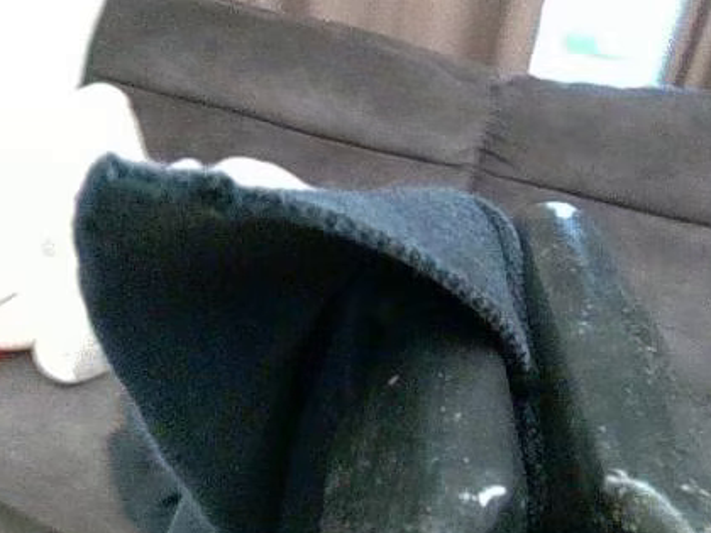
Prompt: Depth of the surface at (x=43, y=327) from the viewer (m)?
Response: Around 0.917 meters

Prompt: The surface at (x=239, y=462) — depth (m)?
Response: Around 0.081 meters

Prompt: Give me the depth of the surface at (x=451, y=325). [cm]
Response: Around 6.5 centimeters

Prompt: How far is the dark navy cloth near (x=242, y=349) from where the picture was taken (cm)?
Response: Around 7.4 centimeters

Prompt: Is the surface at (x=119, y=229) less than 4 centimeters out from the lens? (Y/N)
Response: N

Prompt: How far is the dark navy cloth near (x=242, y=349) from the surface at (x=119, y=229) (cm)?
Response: Around 2.0 centimeters

